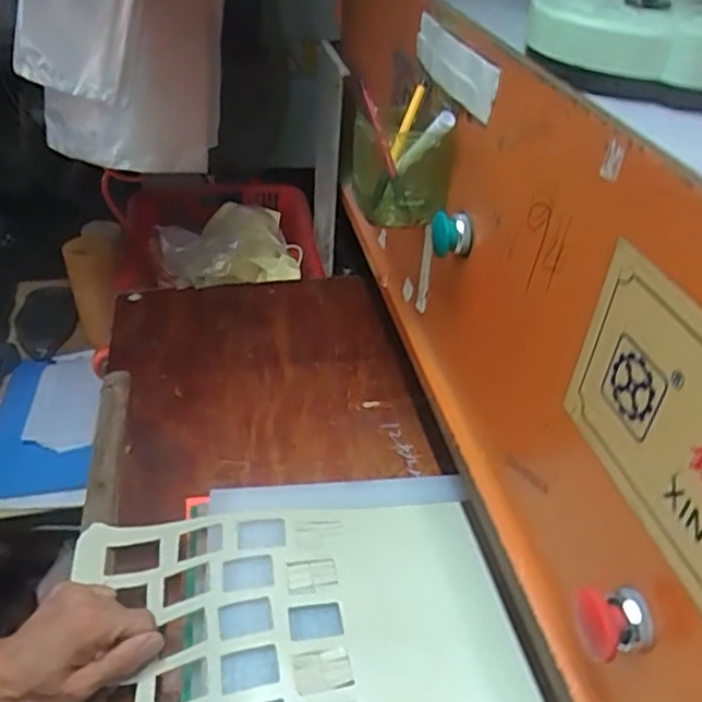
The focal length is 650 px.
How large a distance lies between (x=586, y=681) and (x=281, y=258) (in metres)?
0.941

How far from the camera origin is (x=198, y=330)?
0.917 m

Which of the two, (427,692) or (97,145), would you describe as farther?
(97,145)

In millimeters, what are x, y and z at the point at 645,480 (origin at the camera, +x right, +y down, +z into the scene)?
(153, 67, 337)

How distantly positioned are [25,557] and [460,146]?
4.111 ft

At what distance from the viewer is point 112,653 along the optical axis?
48.2 centimetres

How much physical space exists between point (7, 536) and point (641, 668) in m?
1.327

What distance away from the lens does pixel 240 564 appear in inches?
22.29

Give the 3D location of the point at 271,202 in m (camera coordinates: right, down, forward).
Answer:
(-0.167, -0.314, 1.373)

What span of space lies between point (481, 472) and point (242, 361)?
0.408 m

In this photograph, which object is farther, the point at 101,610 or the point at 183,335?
the point at 183,335

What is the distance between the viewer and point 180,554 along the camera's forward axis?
590mm

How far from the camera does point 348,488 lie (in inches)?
25.13

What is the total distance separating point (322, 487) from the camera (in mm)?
638

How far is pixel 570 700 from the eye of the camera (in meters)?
0.407

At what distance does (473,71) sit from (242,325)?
0.531 meters

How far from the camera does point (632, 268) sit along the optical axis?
1.085ft

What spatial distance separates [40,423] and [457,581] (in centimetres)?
73.8

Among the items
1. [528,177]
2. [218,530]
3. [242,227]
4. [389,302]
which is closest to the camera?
[528,177]

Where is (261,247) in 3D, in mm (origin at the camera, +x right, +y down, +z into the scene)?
(-172, -197, 1244)

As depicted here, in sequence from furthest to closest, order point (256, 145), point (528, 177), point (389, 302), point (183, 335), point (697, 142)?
point (256, 145)
point (183, 335)
point (389, 302)
point (528, 177)
point (697, 142)

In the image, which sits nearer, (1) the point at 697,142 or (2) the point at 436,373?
(1) the point at 697,142

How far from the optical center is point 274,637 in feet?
1.671
